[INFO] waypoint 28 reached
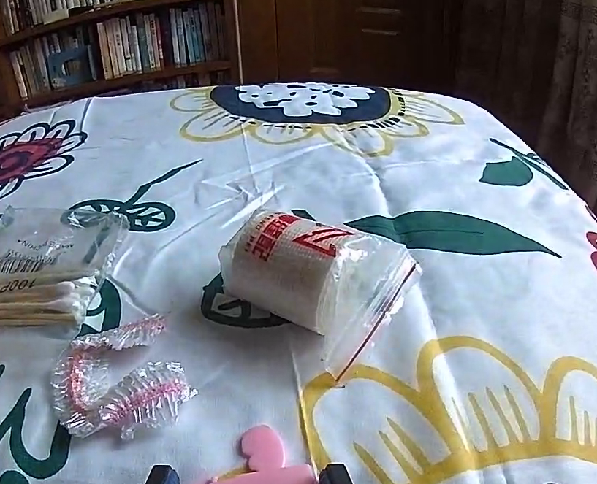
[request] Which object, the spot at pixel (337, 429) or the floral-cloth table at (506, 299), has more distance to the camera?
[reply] the floral-cloth table at (506, 299)
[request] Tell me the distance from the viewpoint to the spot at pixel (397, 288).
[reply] approx. 0.167 m
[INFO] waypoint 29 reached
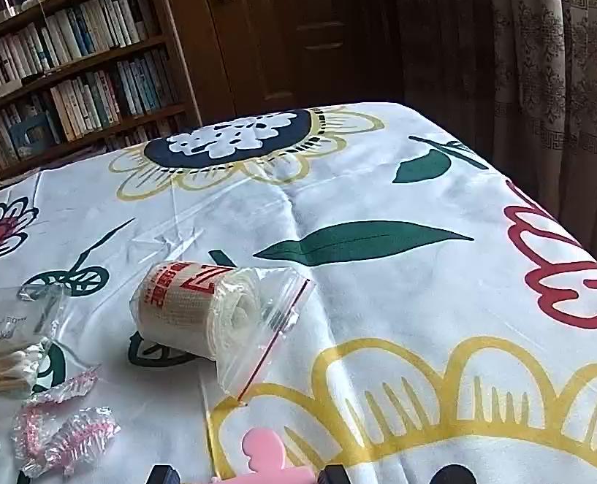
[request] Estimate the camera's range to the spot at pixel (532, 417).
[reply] approx. 0.137 m
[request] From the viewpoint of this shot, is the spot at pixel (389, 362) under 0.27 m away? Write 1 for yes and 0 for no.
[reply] 1
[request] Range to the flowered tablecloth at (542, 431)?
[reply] approx. 0.131 m
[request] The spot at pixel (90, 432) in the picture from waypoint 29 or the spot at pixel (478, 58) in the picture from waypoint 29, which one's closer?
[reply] the spot at pixel (90, 432) in the picture from waypoint 29
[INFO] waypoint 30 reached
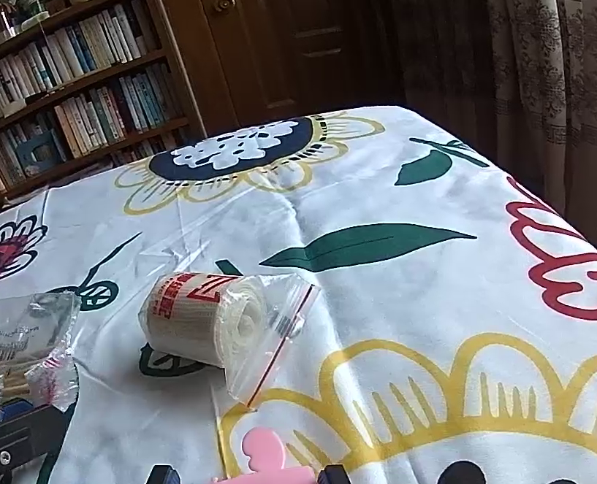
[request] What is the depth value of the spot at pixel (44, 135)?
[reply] approx. 1.391 m
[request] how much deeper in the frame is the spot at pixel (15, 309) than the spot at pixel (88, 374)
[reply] approx. 0.065 m
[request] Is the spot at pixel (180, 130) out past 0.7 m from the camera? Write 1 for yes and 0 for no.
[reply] 1
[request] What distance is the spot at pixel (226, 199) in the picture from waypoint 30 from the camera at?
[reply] approx. 0.324 m
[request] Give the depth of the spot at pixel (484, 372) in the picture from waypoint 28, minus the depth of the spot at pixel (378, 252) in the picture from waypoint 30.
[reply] -0.083 m
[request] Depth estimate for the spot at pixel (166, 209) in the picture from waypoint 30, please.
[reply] approx. 0.334 m
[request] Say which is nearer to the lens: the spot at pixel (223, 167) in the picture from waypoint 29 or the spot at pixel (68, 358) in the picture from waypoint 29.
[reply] the spot at pixel (68, 358) in the picture from waypoint 29
